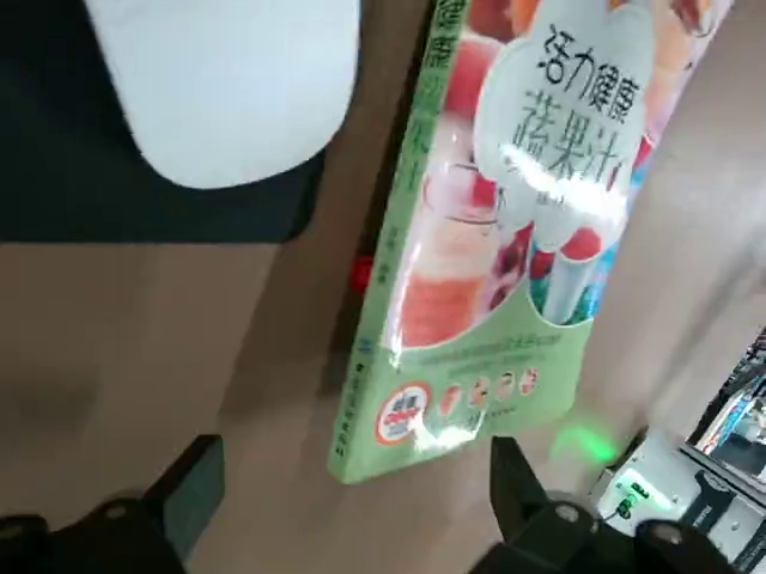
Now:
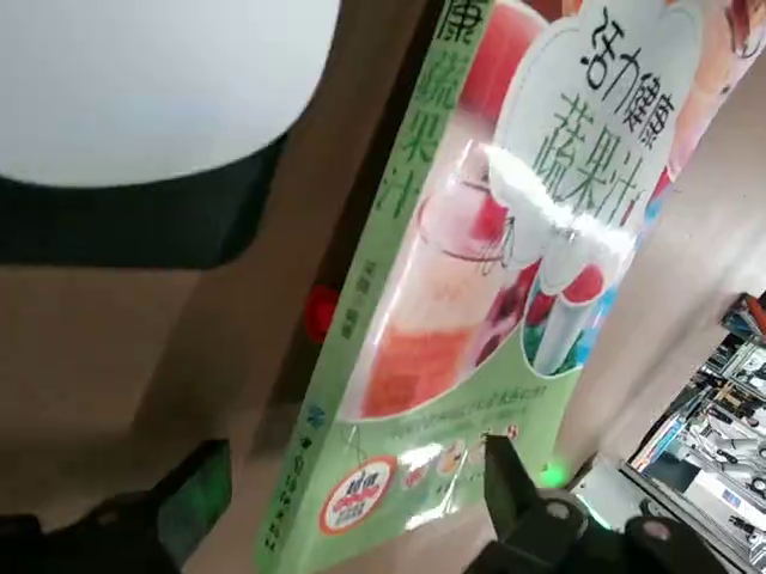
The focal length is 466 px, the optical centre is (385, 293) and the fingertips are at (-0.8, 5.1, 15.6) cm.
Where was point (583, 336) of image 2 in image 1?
[589, 291]
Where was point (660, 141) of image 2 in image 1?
[631, 116]
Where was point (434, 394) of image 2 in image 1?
[456, 332]
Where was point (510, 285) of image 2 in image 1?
[509, 243]
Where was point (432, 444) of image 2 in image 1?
[460, 377]
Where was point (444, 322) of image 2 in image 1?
[455, 272]
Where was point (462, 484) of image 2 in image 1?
[490, 418]
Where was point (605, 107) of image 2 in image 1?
[568, 95]
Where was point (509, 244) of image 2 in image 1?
[502, 210]
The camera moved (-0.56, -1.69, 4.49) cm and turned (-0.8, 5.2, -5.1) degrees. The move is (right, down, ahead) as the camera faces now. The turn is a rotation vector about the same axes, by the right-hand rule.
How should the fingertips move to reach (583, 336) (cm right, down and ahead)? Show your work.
Match in image 1: (589, 291)
Lens distortion: small
Corrected for the turn = (589, 291) rotated by (0.8, -5.2, 5.1) degrees = (540, 300)
Disparity in x = 540 − 583 = -43 px
Pixels from centre = 540 − 385 = 155 px
Depth = (focal length × move right − pixels from centre × move ahead) ÷ disparity = (466 × (-0.56) − 155 × 4.49) ÷ (-43) = (-260.96 − 695.95) ÷ (-43) = -956.91 ÷ (-43) = 22.3 cm
Right of the camera = (x − centre x) × depth ÷ focal length = (583 − 385) × 22.3 ÷ 466 = 9.5 cm
Down from the camera = (y − centre y) × depth ÷ focal length = (336 − 293) × 22.3 ÷ 466 = 2.1 cm
From the fingertips = (right, down, depth) − fingertips = (9.5, 2.1, 22.3) − (-0.8, 5.1, 15.6) = (10.3, -3.0, 6.7) cm
Would closing now pinch that exact spot? no
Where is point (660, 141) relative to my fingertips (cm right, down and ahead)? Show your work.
Match in image 1: (631, 116)
Lens distortion: small
Corrected for the turn = (631, 116) rotated by (0.8, -5.2, 5.1) degrees = (595, 136)
Disparity in x = 595 − 660 = -65 px
Pixels from centre = 595 − 385 = 210 px
Depth = (focal length × move right − pixels from centre × move ahead) ÷ disparity = (466 × (-0.56) − 210 × 4.49) ÷ (-65) = (-260.96 − 942.9) ÷ (-65) = -1203.86 ÷ (-65) = 18.5 cm
Right of the camera ≈ 11.1 cm
Down from the camera ≈ -6.1 cm
From the fingertips = (right, down, depth) − fingertips = (11.1, -6.1, 18.5) − (-0.8, 5.1, 15.6) = (11.9, -11.2, 2.9) cm
Would closing now pinch that exact spot? no
